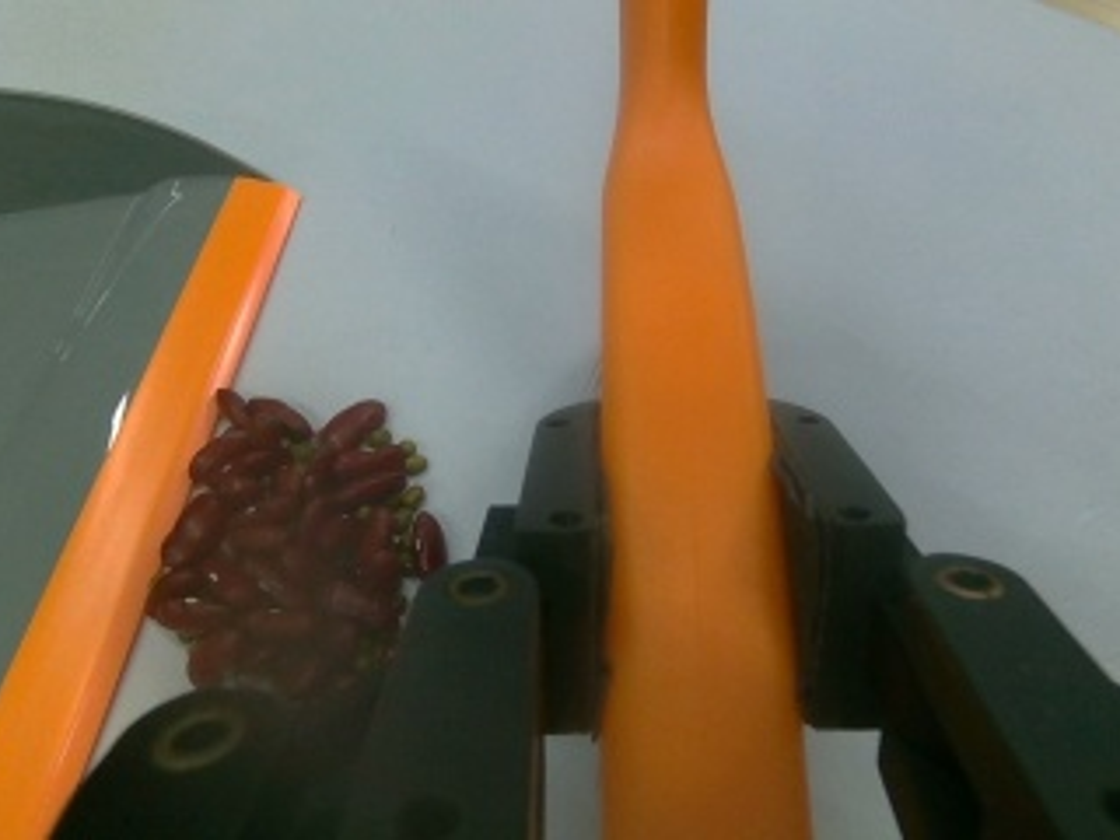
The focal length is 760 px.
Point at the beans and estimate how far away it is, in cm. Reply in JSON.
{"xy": [299, 526], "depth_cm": 15.1}
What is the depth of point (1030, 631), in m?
0.063
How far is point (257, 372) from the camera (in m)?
0.180
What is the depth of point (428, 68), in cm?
24.3
